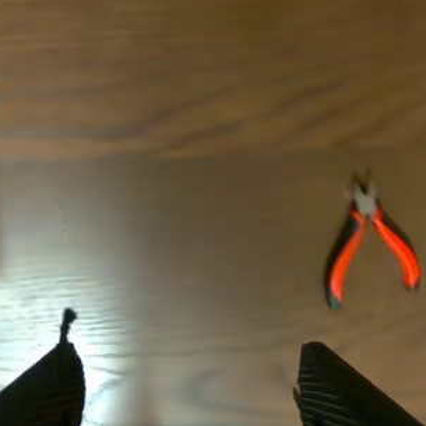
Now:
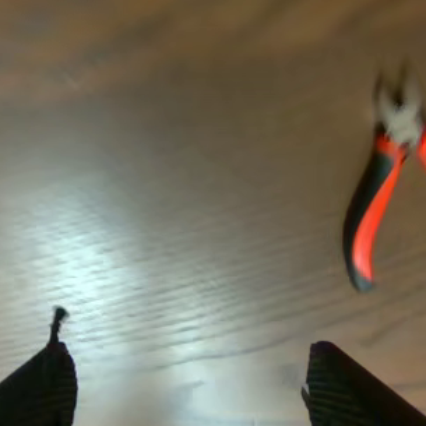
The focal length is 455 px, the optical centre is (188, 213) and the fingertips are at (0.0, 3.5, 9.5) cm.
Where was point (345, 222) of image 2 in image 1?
[327, 261]
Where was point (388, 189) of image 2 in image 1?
[356, 242]
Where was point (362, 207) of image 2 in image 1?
[339, 252]
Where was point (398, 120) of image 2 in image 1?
[363, 201]
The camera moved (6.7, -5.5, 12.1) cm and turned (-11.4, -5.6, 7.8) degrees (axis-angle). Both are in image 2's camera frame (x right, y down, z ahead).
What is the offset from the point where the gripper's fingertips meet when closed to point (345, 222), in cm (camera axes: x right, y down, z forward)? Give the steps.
Match in image 1: (327, 261)
Lens distortion: small
With the camera's turn undone = (327, 261) rotated by (11.4, 5.6, -7.8) degrees = (377, 147)
Parallax in y = 147 − 222 = -75 px
Pixels from centre = 147 − 213 = -66 px
Depth = (focal length × move down − pixels from centre × move ahead) ÷ parallax = (455 × (-5.5) − (-66) × 12.1) ÷ (-75) = (-2502.5 − (-798.6)) ÷ (-75) = -1703.9 ÷ (-75) = 22.7 cm
Right of the camera = (x − centre x) × depth ÷ focal length = (345 − 188) × 22.7 ÷ 455 = 7.8 cm
Down from the camera = (y − centre y) × depth ÷ focal length = (222 − 213) × 22.7 ÷ 455 = 0.4 cm
From the fingertips = (right, down, depth) − fingertips = (7.8, 0.4, 22.7) − (0.0, 3.5, 9.5) = (7.8, -3.1, 13.2) cm
Is that point where the fingertips would close? no
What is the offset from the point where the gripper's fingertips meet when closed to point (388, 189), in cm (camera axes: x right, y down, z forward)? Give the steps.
Match in image 1: (356, 242)
Lens distortion: small
With the camera's turn undone = (356, 242) rotated by (11.4, 5.6, -7.8) degrees = (407, 123)
Parallax in y = 123 − 189 = -66 px
Pixels from centre = 123 − 213 = -90 px
Depth = (focal length × move down − pixels from centre × move ahead) ÷ parallax = (455 × (-5.5) − (-90) × 12.1) ÷ (-66) = (-2502.5 − (-1089)) ÷ (-66) = -1413.5 ÷ (-66) = 21.4 cm
Right of the camera = (x − centre x) × depth ÷ focal length = (388 − 188) × 21.4 ÷ 455 = 9.4 cm
Down from the camera = (y − centre y) × depth ÷ focal length = (189 − 213) × 21.4 ÷ 455 = -1.1 cm
From the fingertips = (right, down, depth) − fingertips = (9.4, -1.1, 21.4) − (0.0, 3.5, 9.5) = (9.4, -4.6, 11.9) cm
Is that point where the fingertips would close? no
